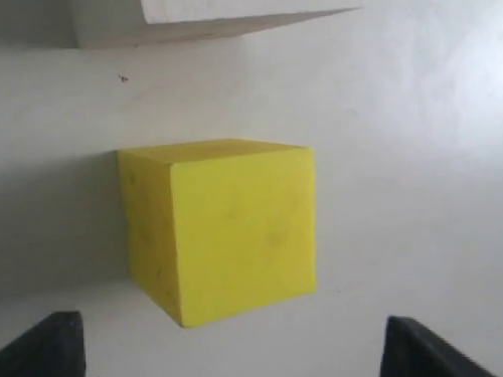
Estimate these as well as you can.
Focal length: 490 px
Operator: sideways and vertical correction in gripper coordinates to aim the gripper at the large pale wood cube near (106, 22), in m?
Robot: 0.043 m left; 0.075 m up
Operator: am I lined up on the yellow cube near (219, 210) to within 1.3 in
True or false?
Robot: true
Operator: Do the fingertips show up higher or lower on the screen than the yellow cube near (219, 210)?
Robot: lower
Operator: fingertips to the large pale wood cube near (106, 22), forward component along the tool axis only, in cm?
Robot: approximately 7.3 cm
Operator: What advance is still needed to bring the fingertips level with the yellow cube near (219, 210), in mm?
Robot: approximately 63 mm
